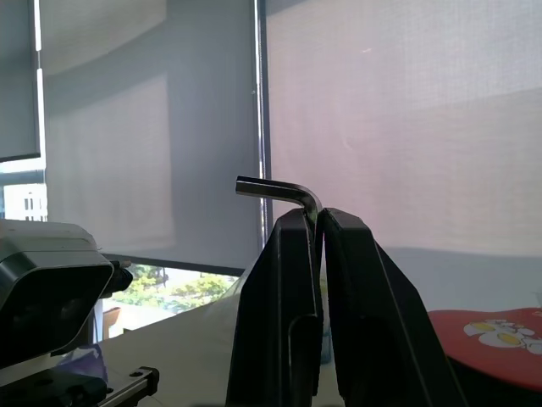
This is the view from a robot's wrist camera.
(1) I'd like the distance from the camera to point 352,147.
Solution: 0.786 m
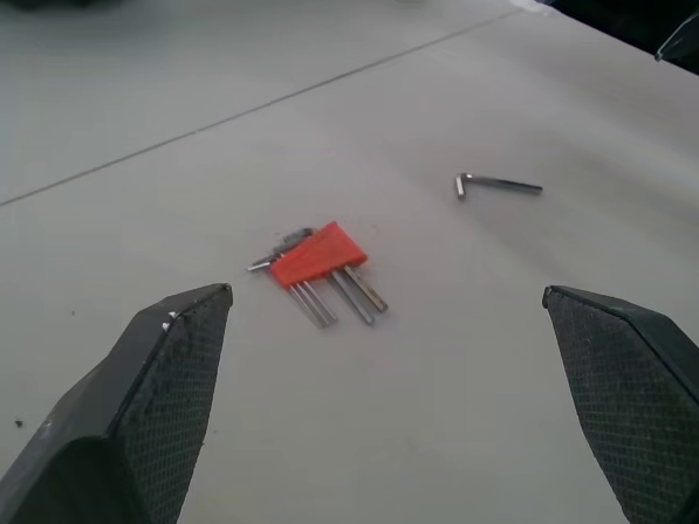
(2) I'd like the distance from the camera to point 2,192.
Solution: 0.231 m
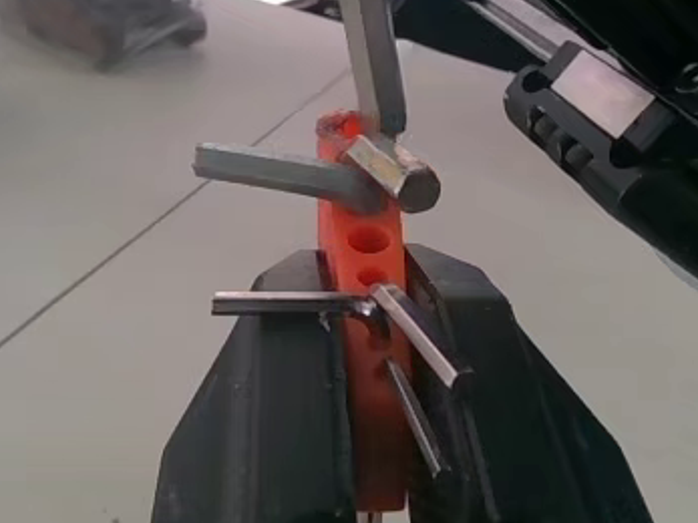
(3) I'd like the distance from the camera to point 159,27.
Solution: 0.536 m
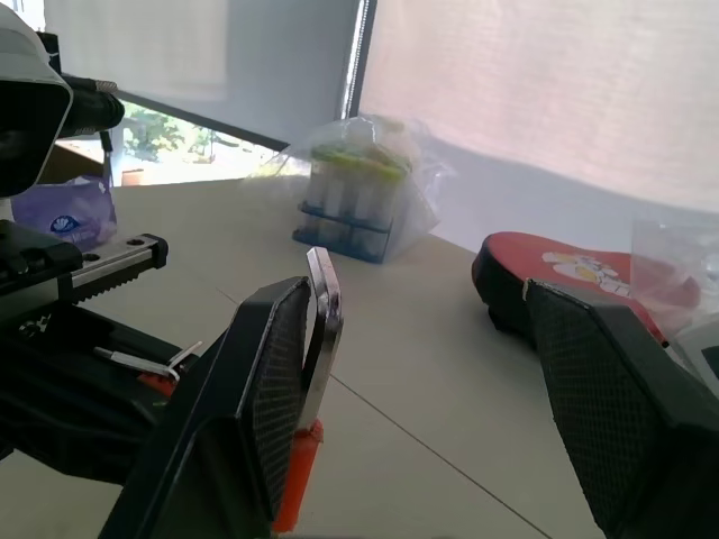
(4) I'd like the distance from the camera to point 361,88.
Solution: 0.877 m
